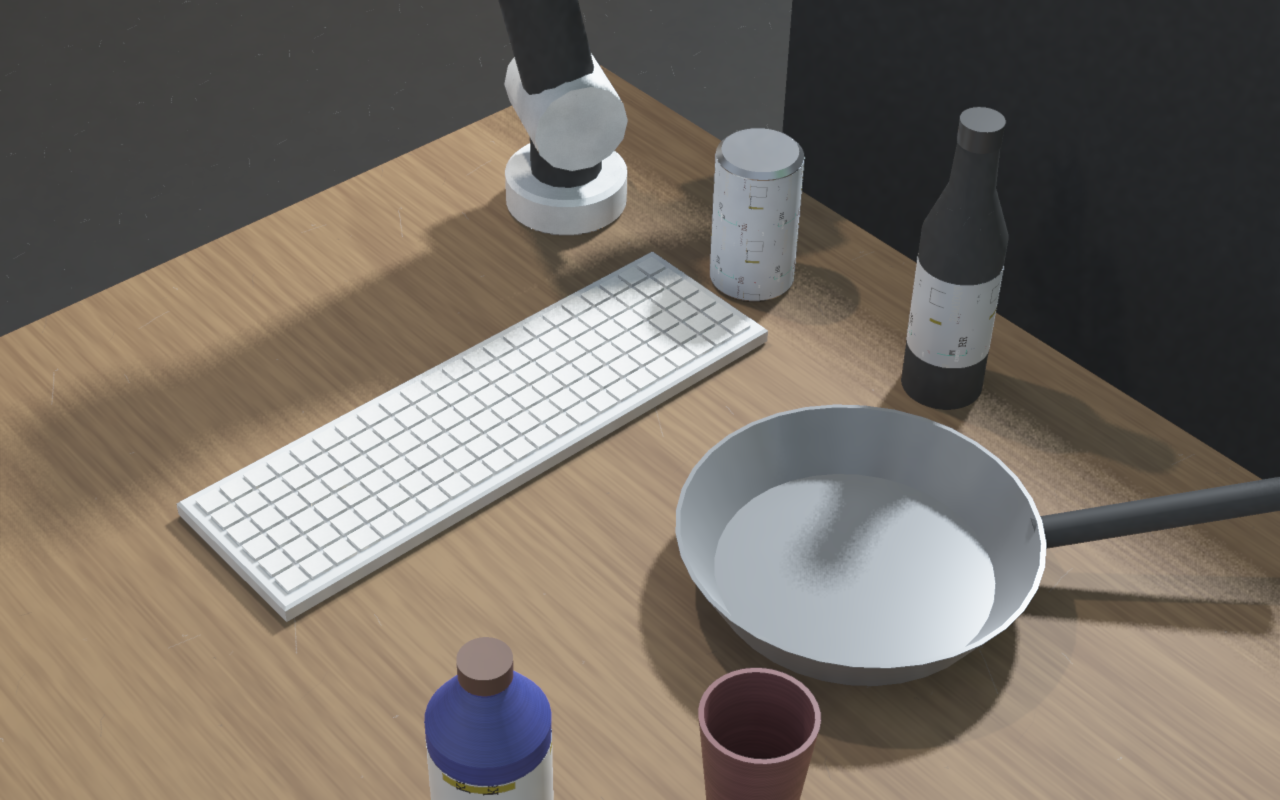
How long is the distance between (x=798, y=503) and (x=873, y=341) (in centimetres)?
19.3

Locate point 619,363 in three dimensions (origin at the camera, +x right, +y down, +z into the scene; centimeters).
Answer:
(-1.5, -2.7, 143.2)

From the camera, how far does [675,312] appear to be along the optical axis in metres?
1.477

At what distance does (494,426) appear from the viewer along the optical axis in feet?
4.529

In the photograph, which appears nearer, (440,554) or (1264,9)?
(440,554)

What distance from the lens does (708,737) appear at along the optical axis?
1061 millimetres

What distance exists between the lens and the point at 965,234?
4.354 feet

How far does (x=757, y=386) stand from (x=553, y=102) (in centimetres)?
27.1

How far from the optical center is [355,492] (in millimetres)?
1326

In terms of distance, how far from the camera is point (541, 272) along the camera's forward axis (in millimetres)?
1539

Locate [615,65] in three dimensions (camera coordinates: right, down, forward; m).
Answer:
(-0.037, -0.498, 2.910)

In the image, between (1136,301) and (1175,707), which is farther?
(1136,301)

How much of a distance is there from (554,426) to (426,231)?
27.5cm

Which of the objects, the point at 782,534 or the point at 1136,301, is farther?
the point at 1136,301

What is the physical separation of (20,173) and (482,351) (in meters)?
1.466

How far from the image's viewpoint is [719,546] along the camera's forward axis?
1311 mm

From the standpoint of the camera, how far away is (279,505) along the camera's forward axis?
1315 millimetres

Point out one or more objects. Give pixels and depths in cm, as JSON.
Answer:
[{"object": "bottle", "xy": [958, 273], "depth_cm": 134.2}, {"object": "keyboard", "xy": [465, 433], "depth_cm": 137.2}]
